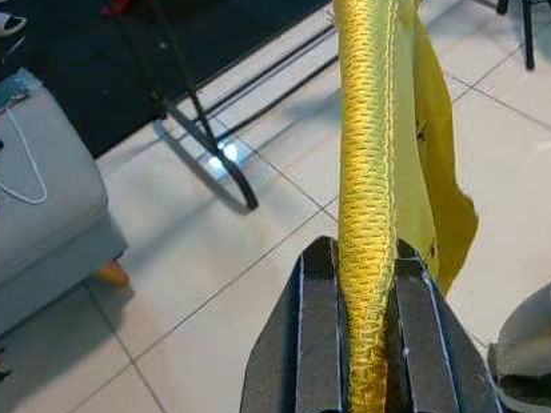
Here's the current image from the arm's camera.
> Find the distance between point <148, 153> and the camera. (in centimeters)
147.0 cm
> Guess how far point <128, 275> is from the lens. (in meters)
1.250 m
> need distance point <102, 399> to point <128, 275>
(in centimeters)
27.2 cm
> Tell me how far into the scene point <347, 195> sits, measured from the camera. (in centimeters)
9.1 cm
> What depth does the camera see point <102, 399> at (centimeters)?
109.5 cm
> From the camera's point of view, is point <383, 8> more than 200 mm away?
no
